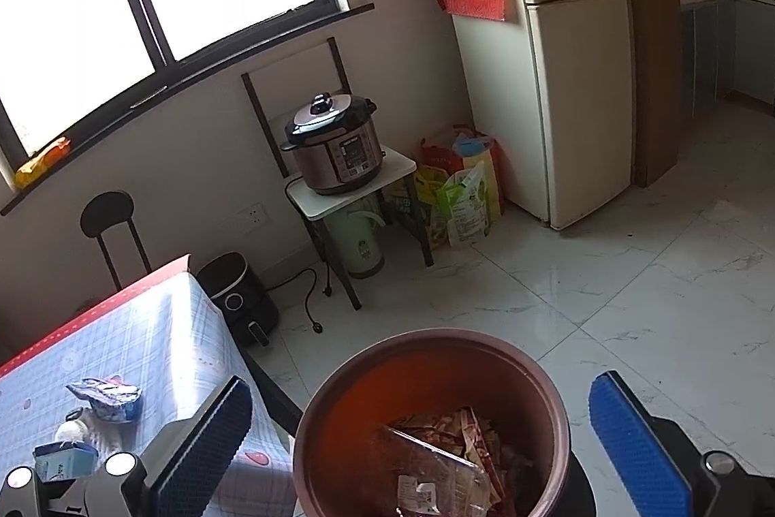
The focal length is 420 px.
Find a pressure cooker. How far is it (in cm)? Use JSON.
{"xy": [334, 146], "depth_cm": 117.9}
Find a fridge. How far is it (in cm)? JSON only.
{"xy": [549, 77], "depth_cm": 116.8}
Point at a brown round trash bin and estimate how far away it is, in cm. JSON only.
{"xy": [428, 370], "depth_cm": 45.7}
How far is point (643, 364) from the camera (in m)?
1.064
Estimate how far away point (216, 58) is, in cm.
129.2
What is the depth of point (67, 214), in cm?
112.1
